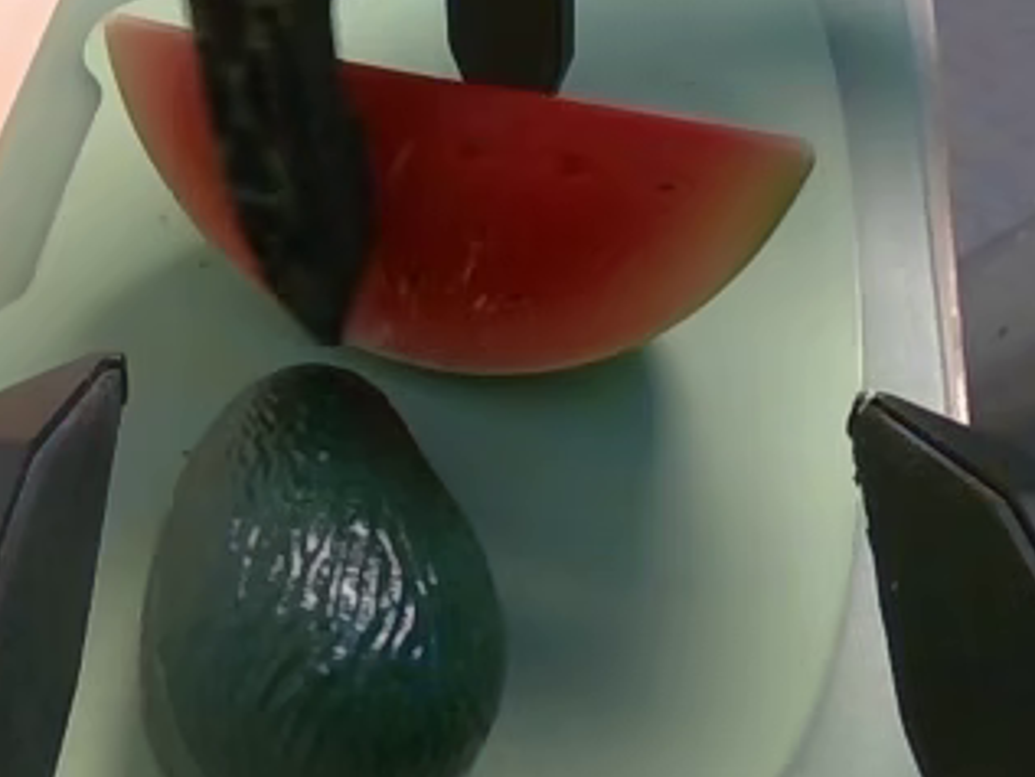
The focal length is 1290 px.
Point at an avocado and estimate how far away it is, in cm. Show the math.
Position in the image: (321, 605)
Edge pixels: (145, 617), (501, 617)
Size in pixels = 501 - 145 = 356 px
Real size ≈ 5.0 cm
Distance = focal length × real size / size in pixels = 1290 × 5.0 / 356 = 18.1 cm
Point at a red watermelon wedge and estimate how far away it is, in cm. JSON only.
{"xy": [553, 230], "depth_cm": 20.9}
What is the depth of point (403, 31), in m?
0.32
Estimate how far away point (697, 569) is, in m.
0.23
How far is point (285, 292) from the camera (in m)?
0.23
